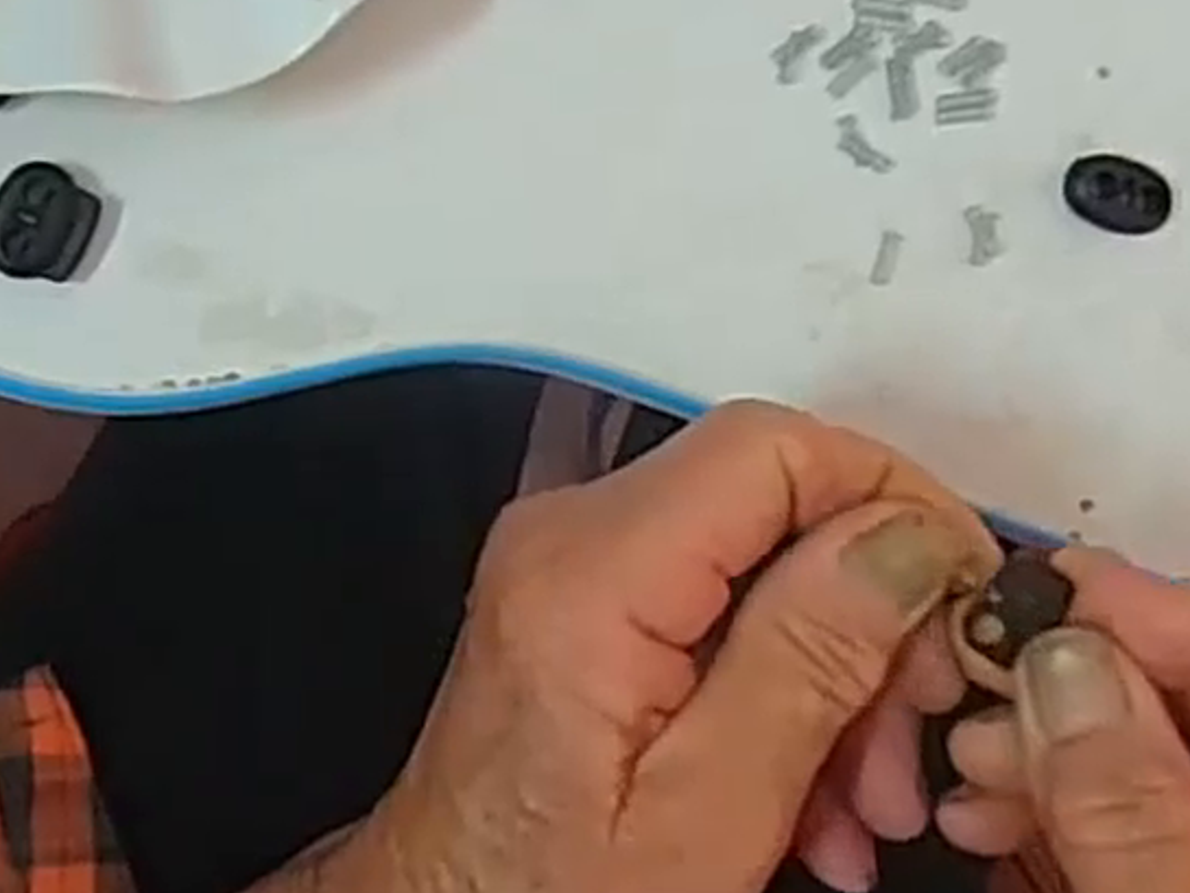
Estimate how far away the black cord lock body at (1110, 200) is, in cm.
31.0
